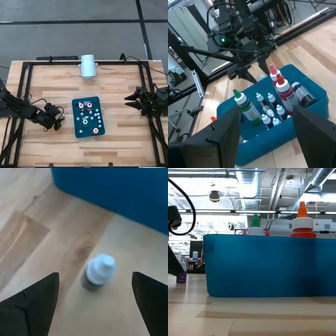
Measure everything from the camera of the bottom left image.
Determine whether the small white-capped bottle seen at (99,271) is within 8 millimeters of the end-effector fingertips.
no
